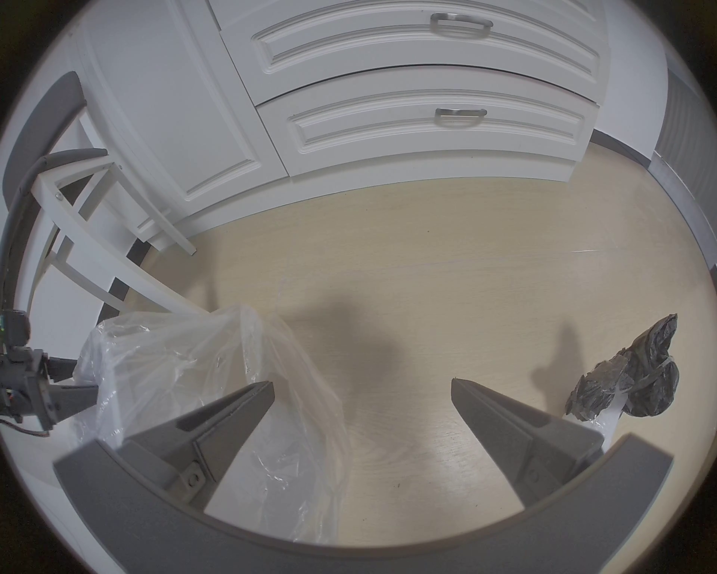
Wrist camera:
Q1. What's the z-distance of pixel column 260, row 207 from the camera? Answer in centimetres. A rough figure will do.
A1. 51cm

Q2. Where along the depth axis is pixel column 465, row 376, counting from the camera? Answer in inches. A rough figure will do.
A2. 9in

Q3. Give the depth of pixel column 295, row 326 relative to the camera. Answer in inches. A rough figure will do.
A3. 12in

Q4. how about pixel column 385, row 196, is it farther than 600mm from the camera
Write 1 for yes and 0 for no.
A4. 0

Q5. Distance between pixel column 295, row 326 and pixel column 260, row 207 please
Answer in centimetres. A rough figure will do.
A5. 40cm

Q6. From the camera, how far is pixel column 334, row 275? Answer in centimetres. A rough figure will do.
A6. 35cm

